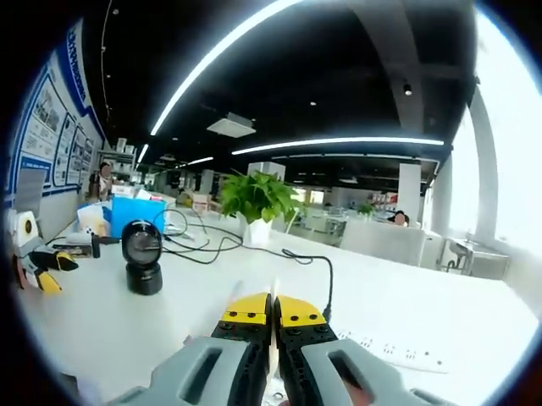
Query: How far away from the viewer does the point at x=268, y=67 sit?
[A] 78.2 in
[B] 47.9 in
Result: [A]
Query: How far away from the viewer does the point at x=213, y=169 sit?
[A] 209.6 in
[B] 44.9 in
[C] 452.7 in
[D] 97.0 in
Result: [A]
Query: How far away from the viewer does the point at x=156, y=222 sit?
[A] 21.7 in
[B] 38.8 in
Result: [A]
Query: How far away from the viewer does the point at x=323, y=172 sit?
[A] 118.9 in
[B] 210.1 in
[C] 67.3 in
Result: [B]
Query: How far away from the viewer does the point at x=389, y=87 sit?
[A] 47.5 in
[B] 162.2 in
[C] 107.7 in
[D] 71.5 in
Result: [D]
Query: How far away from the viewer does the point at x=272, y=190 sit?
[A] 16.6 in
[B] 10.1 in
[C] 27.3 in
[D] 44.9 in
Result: [C]
